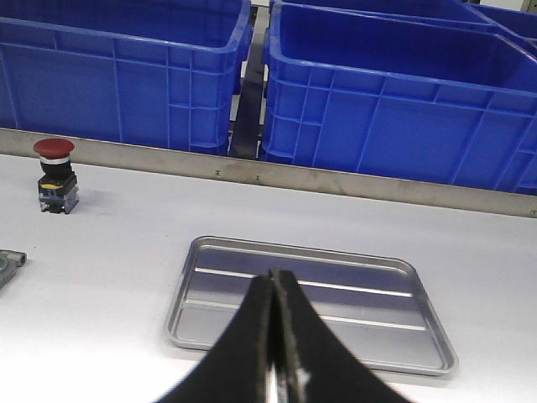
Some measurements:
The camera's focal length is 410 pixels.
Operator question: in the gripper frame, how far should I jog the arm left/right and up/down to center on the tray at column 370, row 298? Go 9.6 cm to the right and 16.5 cm down.
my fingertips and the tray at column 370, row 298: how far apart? 30.6 cm, roughly.
